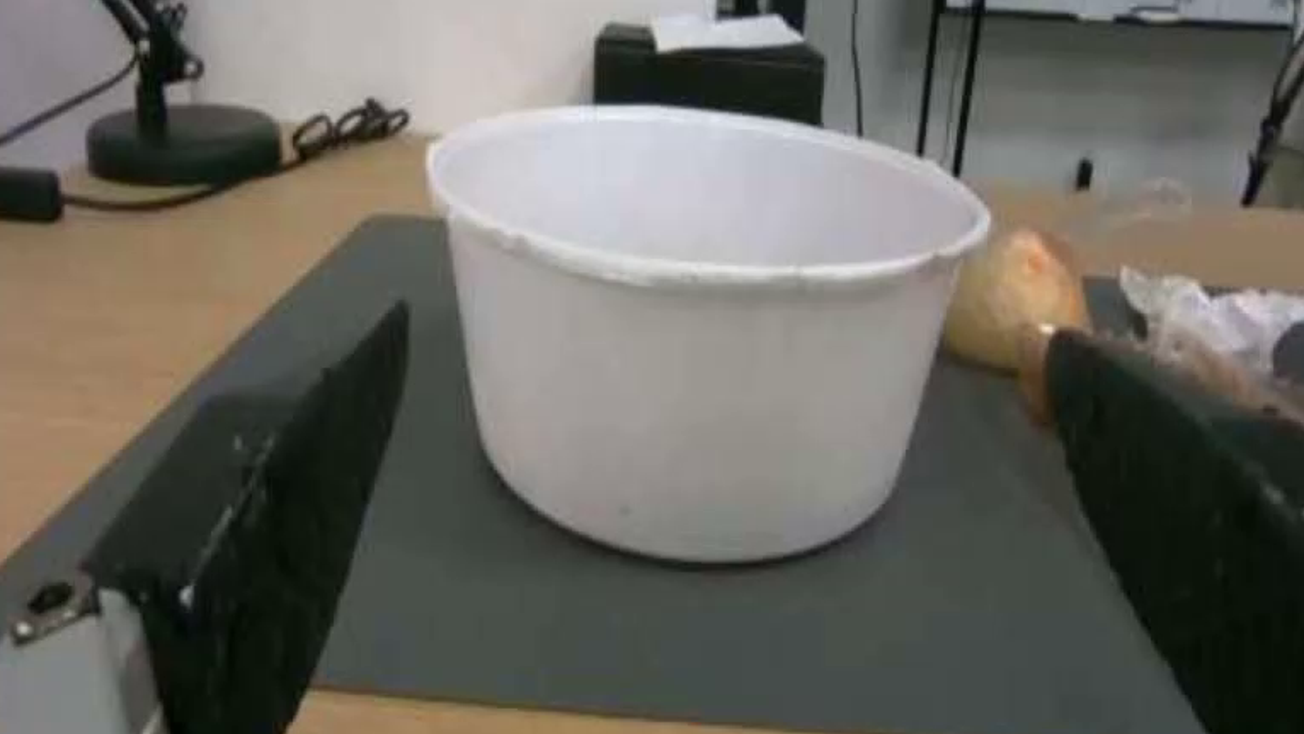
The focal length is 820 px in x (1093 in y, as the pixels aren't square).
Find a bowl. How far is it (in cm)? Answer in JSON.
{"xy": [697, 455], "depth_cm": 26.0}
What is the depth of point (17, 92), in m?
0.782
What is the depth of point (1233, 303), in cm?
43.1
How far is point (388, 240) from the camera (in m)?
0.538
